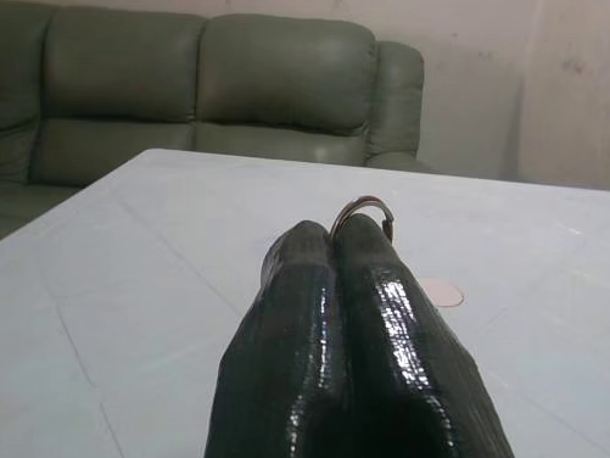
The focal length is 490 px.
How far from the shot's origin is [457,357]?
0.064 meters

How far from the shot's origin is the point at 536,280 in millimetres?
446

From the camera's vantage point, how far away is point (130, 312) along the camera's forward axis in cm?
33.7

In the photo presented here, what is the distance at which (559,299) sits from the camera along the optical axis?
0.418m

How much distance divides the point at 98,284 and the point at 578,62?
50.63 inches

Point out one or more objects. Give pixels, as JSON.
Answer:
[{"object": "small metal key ring", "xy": [363, 211]}]

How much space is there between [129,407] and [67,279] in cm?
15.6

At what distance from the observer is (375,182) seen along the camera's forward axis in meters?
0.791

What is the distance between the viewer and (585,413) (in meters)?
0.286

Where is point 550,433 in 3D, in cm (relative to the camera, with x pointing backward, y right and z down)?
(-26.8, 12.8, 10.6)

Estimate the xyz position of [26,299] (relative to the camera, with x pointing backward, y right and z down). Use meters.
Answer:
(-0.341, -0.195, 0.049)

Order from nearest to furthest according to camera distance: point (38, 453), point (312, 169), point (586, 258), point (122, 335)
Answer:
point (38, 453)
point (122, 335)
point (586, 258)
point (312, 169)

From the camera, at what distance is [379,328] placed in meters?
0.065

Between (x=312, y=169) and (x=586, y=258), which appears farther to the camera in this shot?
(x=312, y=169)

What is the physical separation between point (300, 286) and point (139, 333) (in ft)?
0.911

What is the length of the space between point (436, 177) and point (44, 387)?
2.327 feet

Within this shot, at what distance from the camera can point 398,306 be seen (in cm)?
6.7

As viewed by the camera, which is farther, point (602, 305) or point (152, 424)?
point (602, 305)
